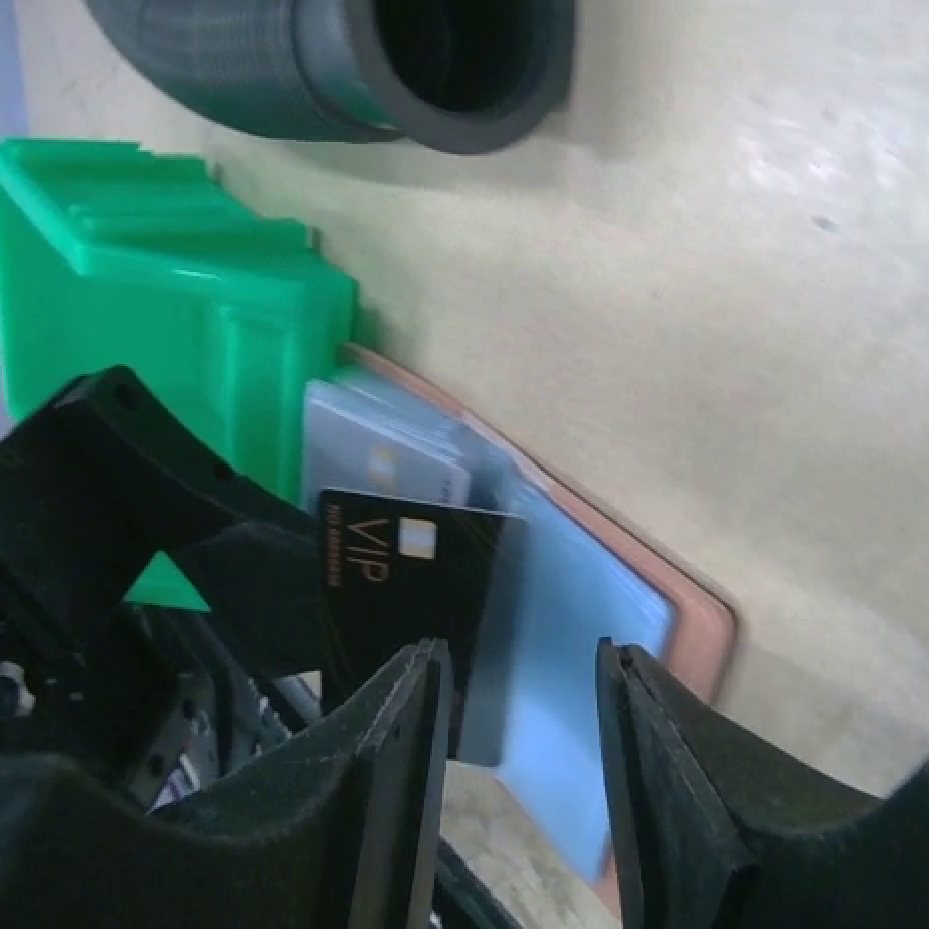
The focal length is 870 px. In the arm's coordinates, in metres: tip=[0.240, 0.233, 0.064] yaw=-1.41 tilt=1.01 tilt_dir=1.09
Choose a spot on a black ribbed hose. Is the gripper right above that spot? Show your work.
Black ribbed hose: at (435, 51)
Spot straight below the gripper: (730, 543)
Offset right in the picture ≈ -0.071 m
Offset up in the picture ≈ 0.101 m
Picture right, in the arm's axes = (cos(yaw), sin(yaw)) = (cos(-1.41), sin(-1.41)) = (0.160, -0.987)
Picture up, in the arm's axes = (-sin(yaw), cos(yaw)) = (0.987, 0.160)
Move = offset right × picture right + offset up × picture up = -0.071 × (0.160, -0.987) + 0.101 × (0.987, 0.160) = (0.088, 0.086) m
New position = tip + move = (0.240, 0.233) + (0.088, 0.086) = (0.328, 0.319) m
Length of the move = √(0.088² + 0.086²) = 0.123 m
Lined up (within 0.02 m)? 0.123 ≥ 0.02, so no
